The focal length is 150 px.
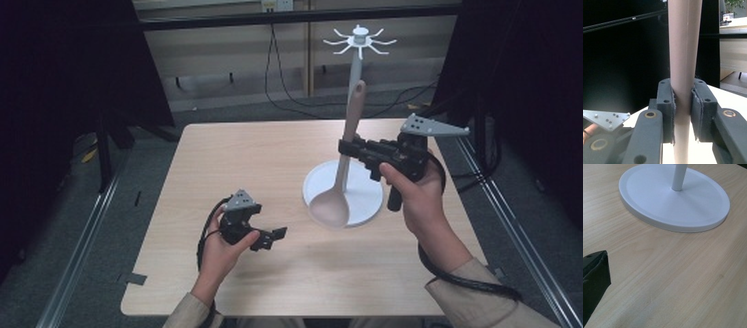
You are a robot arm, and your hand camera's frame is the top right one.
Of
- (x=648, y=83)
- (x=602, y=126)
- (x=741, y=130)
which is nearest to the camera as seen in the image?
(x=741, y=130)

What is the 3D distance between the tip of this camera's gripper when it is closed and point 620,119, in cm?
21.5

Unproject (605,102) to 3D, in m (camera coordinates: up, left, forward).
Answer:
(-0.179, 0.507, 1.277)

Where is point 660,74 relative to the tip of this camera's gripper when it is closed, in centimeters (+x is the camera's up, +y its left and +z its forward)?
(8.3, 5.6, 143.0)

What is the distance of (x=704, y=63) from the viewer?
1.414 metres

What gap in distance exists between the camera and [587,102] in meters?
1.189

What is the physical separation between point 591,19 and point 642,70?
0.581 metres

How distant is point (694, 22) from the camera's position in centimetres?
7.0

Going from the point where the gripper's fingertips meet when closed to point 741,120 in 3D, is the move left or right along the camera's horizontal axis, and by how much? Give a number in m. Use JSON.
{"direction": "right", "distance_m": 0.024}

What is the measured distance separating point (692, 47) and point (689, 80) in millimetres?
20

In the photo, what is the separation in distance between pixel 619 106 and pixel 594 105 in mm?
215

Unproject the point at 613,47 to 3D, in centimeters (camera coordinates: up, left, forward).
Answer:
(28.0, 41.8, 120.8)

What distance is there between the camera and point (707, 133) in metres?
0.081

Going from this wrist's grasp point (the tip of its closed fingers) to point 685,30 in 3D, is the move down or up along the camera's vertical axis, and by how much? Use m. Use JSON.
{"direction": "up", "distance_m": 0.033}

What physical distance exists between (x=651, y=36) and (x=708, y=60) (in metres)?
0.576

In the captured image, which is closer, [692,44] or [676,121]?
[692,44]

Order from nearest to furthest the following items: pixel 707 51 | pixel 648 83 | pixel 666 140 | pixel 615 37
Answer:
1. pixel 666 140
2. pixel 615 37
3. pixel 707 51
4. pixel 648 83

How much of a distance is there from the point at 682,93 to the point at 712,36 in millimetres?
1272

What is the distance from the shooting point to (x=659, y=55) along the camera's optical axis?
1.479m

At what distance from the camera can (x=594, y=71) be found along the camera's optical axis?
3.824 feet

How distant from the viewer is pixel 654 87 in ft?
5.052

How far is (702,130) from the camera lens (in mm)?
80

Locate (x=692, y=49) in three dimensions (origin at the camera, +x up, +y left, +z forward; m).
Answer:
(0.017, -0.014, 0.076)

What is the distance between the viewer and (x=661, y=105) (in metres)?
0.077

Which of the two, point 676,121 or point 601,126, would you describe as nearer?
point 676,121

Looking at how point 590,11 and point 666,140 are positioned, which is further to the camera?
point 590,11

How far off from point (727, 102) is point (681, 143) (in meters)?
0.474
